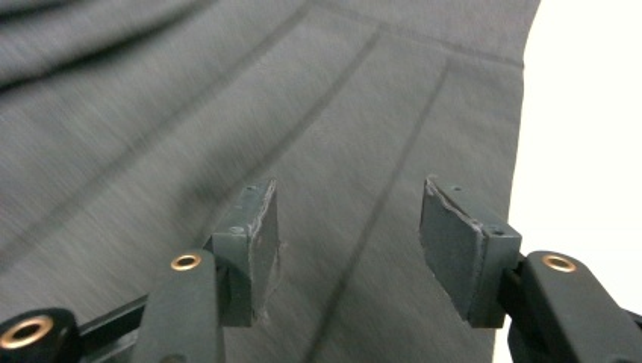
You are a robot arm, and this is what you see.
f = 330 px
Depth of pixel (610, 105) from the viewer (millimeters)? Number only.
197

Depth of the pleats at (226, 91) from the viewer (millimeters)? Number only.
180

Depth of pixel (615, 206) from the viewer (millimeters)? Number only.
163

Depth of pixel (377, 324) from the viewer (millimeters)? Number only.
130

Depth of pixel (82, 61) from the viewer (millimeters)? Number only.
183

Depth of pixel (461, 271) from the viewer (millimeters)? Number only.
71

